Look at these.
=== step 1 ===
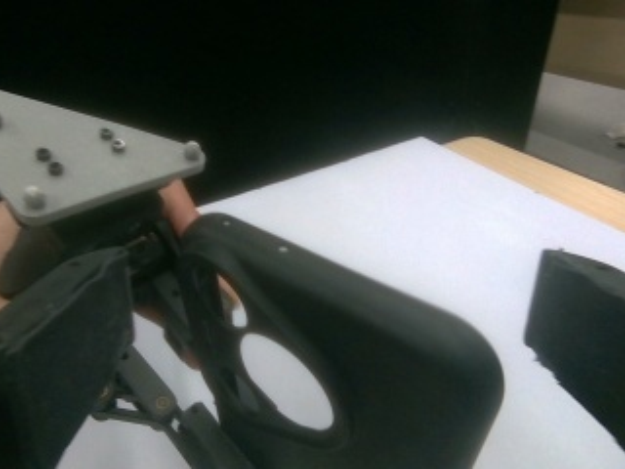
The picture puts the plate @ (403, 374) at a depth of seven centimetres.
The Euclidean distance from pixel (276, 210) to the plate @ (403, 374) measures forty-two centimetres.
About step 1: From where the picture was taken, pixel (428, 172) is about fifty-three centimetres away.
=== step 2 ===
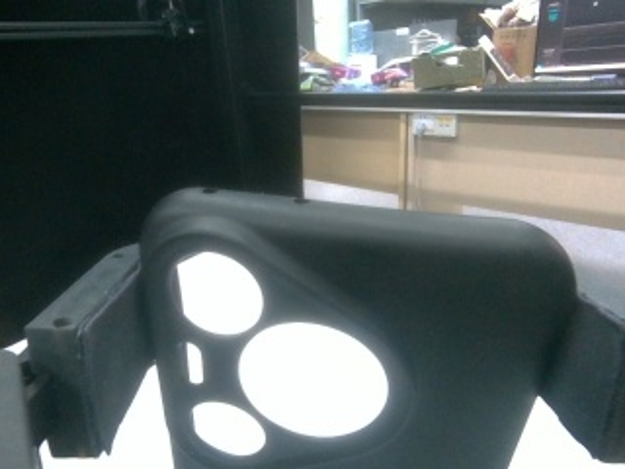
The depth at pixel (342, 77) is two hundred eight centimetres.
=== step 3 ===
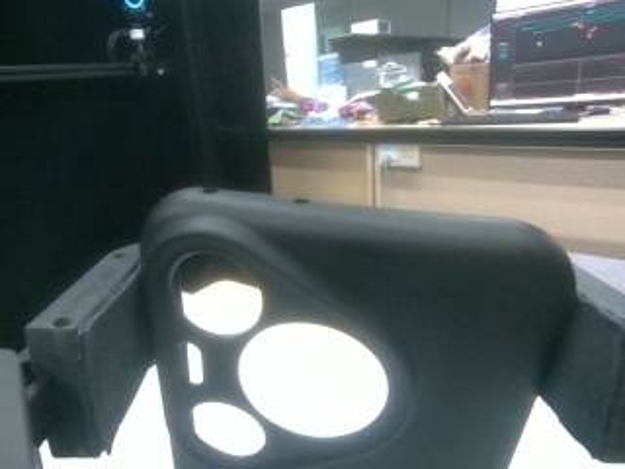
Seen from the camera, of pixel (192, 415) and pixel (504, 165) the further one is pixel (504, 165).
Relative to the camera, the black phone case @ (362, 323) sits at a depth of eight centimetres.
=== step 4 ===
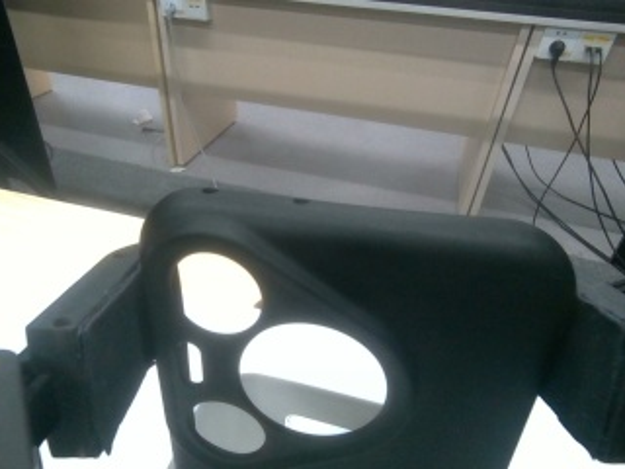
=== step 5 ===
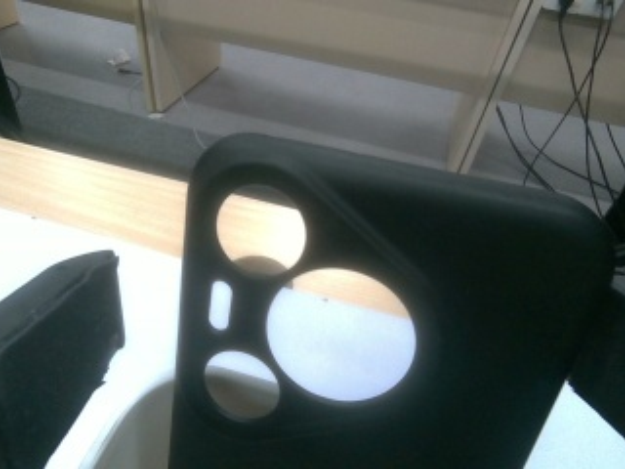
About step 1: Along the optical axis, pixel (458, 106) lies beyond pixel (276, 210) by eighty-three centimetres.
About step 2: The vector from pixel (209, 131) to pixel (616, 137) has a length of one hundred thirty centimetres.
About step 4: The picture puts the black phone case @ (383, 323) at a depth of eight centimetres.
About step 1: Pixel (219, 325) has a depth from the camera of twelve centimetres.
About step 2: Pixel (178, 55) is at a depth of one hundred thirty-seven centimetres.
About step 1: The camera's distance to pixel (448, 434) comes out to eight centimetres.
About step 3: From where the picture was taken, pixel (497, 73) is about one hundred seventy-one centimetres away.
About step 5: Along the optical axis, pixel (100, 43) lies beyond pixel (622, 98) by eighty centimetres.
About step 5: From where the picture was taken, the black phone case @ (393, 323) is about twenty-six centimetres away.
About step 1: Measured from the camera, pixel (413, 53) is one hundred seventeen centimetres away.
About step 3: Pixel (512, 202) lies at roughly one hundred fifty-three centimetres from the camera.
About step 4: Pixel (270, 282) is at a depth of eight centimetres.
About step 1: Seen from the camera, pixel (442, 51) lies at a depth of one hundred twenty-one centimetres.
